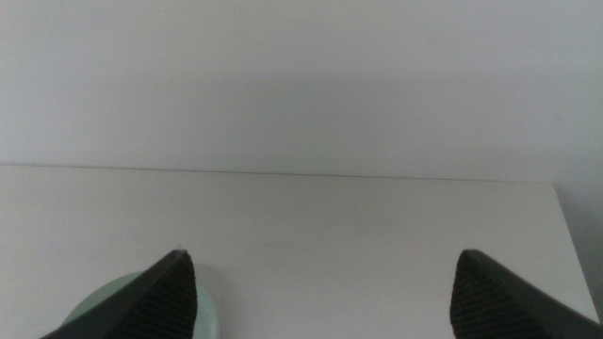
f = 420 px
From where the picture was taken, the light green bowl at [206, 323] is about 48.8 cm away.
